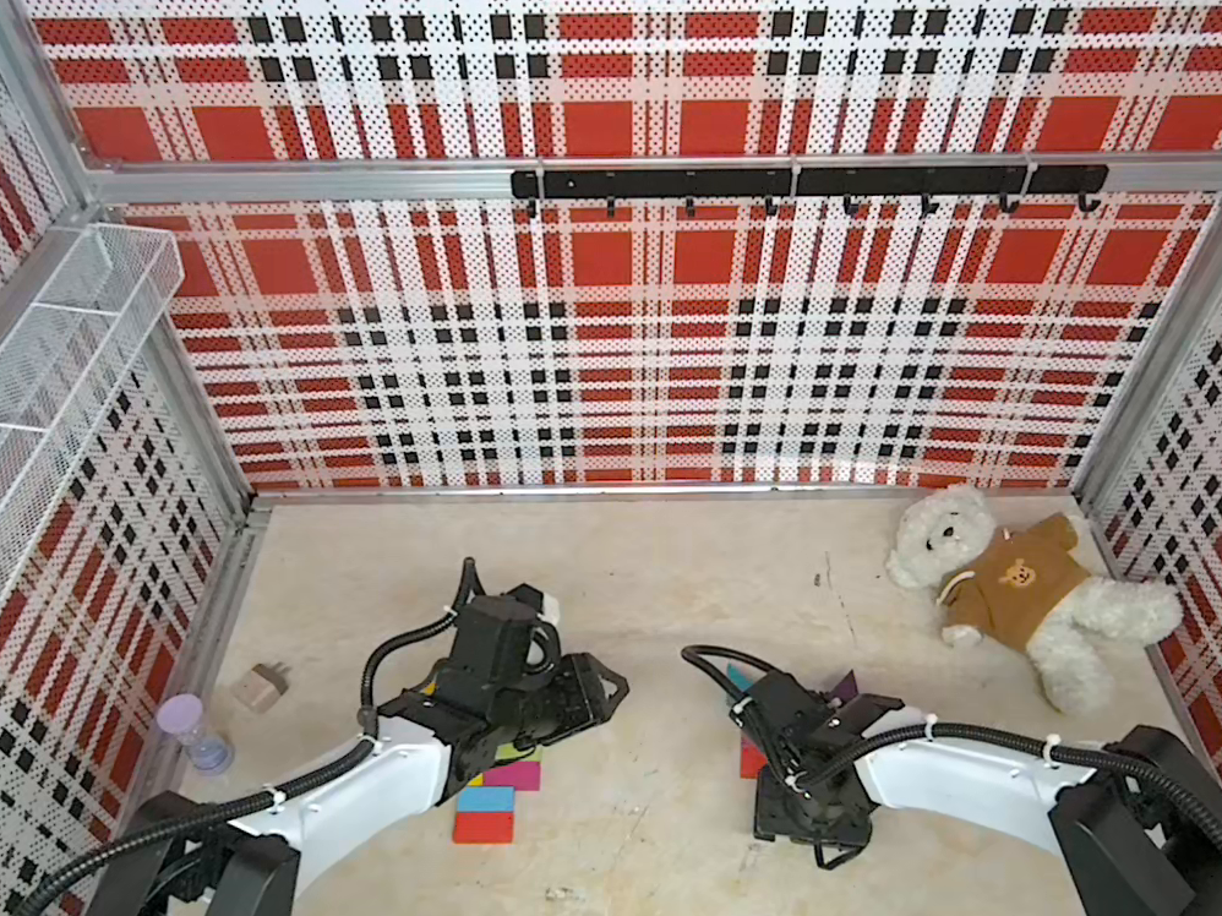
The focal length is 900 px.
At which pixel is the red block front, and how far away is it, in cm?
(467, 828), 91.5 cm
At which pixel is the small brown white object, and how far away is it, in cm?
(261, 687), 101.5 cm
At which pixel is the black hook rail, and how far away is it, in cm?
(529, 187), 89.9 cm
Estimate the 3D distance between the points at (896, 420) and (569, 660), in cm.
65.5
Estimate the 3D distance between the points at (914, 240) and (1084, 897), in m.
0.745
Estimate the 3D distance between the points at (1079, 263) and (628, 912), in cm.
86.3
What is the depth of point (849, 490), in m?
1.301
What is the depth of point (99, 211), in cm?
91.7
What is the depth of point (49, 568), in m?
0.880
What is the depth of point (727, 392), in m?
1.174
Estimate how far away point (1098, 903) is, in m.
0.492
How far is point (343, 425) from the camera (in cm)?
119.9
